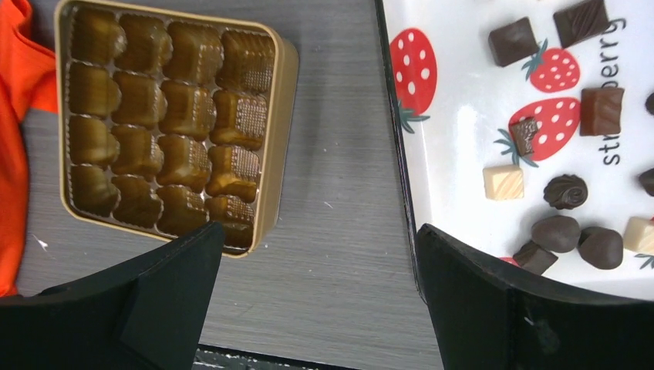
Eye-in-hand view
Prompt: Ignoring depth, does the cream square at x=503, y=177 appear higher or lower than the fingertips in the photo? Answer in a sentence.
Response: In the photo, the cream square at x=503, y=177 appears higher than the fingertips.

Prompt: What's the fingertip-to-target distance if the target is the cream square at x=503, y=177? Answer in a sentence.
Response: The gap from the gripper tips to the cream square at x=503, y=177 is around 187 mm.

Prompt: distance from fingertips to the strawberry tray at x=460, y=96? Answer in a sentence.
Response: Right now, the strawberry tray at x=460, y=96 is 189 mm from the gripper tips.

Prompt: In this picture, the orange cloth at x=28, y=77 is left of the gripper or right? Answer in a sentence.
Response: In this image, the orange cloth at x=28, y=77 sits on the gripper's left.

